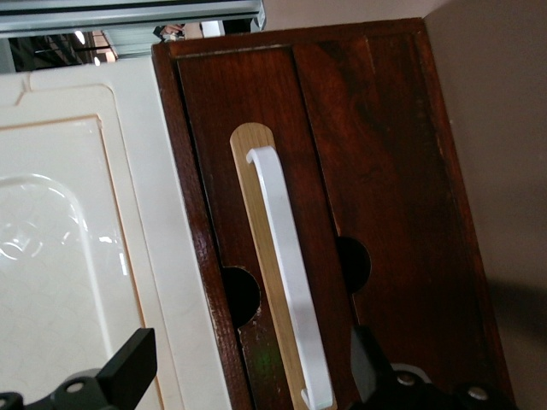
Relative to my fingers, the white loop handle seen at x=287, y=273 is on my right.
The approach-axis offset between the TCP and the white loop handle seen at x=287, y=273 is 33mm.
